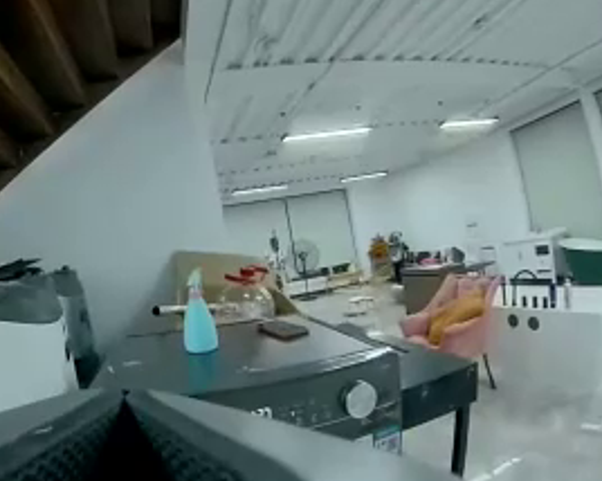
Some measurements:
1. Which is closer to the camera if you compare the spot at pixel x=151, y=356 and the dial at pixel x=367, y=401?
The dial at pixel x=367, y=401
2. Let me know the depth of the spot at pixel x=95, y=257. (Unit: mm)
Approx. 1725 millimetres
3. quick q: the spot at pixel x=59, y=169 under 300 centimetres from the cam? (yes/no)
Yes
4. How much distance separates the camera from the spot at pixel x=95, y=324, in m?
Approx. 1.708 metres
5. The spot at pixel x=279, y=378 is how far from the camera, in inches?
Approx. 24.0 inches
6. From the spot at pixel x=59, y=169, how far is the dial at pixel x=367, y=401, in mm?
Approx. 1962 millimetres
